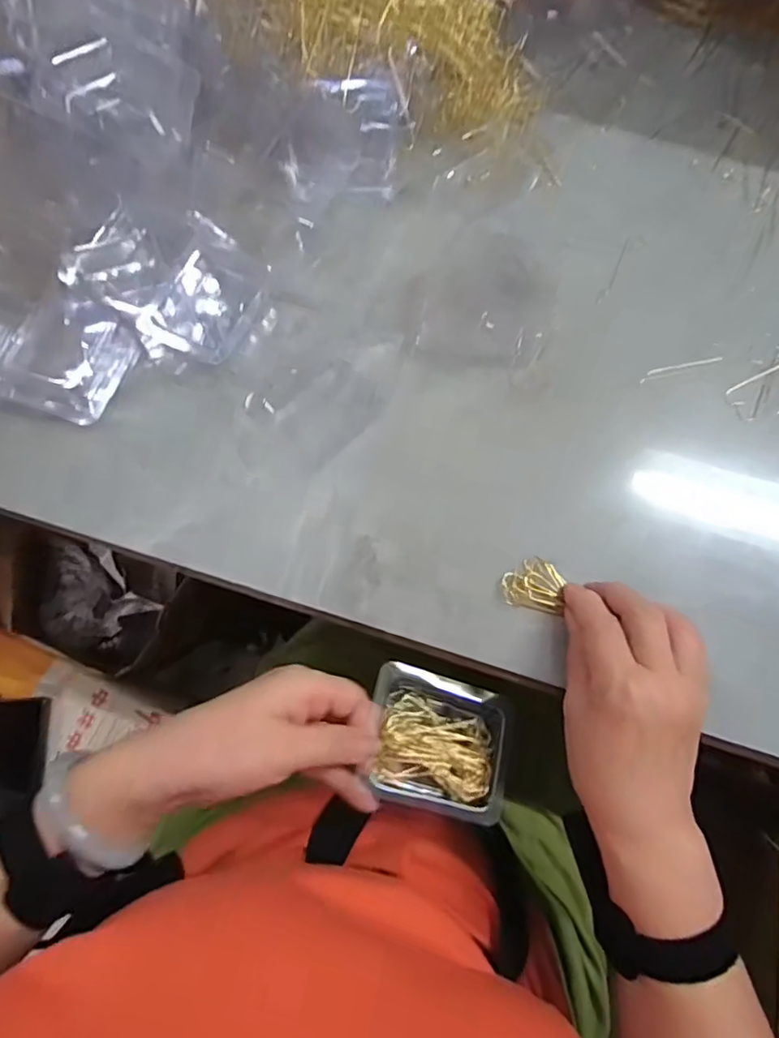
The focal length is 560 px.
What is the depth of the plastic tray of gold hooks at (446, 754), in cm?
34.9
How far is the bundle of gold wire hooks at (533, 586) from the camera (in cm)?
35.7
